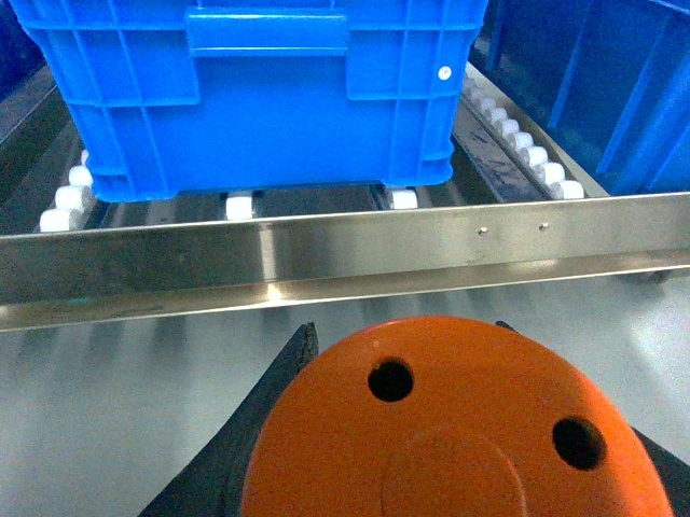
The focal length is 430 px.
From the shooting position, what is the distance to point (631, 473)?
0.063m

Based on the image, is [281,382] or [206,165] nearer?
[281,382]

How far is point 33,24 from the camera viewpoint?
0.866ft

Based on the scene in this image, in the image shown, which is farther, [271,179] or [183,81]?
[271,179]

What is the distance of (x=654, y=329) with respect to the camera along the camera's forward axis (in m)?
0.736

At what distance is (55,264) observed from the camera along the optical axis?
308 mm

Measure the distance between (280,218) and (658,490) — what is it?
0.279 metres

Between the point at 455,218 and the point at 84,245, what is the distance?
0.275 m

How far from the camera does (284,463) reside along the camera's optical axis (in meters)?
0.066

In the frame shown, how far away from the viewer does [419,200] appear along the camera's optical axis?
411 millimetres

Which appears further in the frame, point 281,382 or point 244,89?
point 244,89

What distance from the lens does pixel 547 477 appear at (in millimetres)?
62

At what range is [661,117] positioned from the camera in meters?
0.358

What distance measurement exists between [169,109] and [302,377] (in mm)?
296

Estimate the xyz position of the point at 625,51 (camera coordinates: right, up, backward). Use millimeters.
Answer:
(242, 191, -378)

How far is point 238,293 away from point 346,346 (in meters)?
0.299

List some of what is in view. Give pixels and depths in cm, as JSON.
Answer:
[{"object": "orange cap", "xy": [453, 425], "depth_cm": 6.8}]

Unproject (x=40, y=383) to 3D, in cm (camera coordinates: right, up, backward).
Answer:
(-44.1, -16.6, -60.9)
